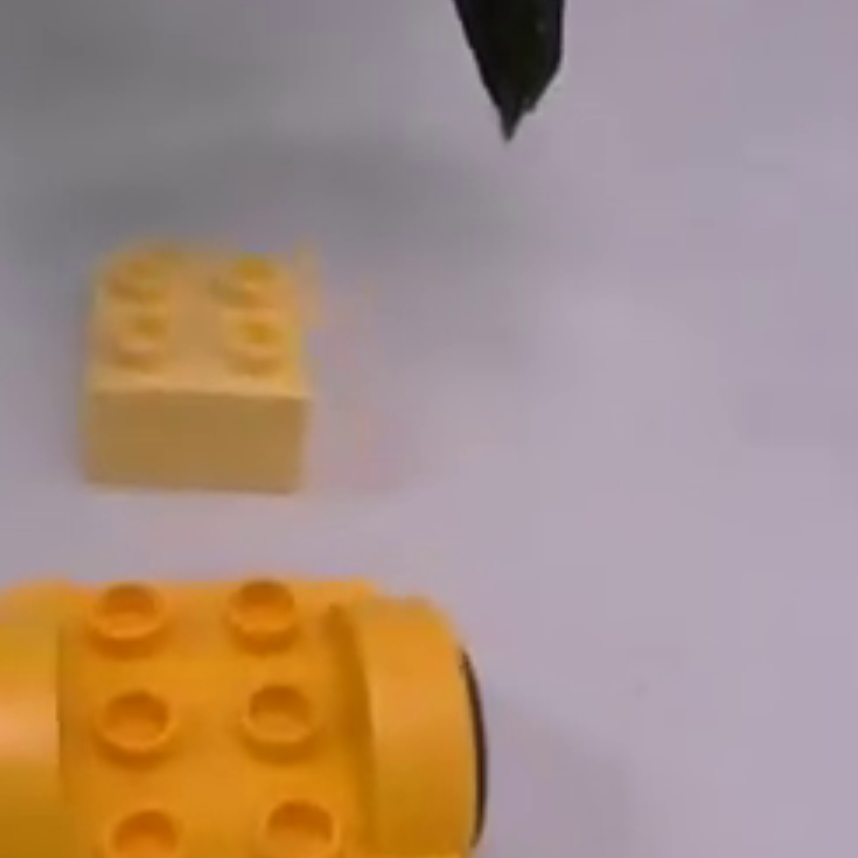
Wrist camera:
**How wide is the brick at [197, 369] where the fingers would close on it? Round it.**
approx. 3 centimeters

